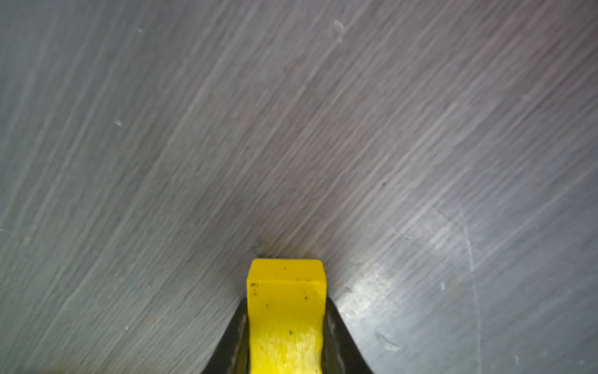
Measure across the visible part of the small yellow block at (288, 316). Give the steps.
Actual size ≈ 2.8 cm
Edge pixels: (249, 316), (323, 316)
Apparent size = 323 − 249 = 74 px
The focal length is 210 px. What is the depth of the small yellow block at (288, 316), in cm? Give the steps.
Depth = focal length × actual size ÷ apparent size = 210 × 2.8 ÷ 74 = 7.9 cm
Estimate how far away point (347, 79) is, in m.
0.077
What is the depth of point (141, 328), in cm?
11.0
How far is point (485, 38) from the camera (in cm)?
7.1
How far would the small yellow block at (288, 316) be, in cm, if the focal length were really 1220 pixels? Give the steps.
Depth = focal length × actual size ÷ apparent size = 1220 × 2.8 ÷ 74 = 46.2 cm
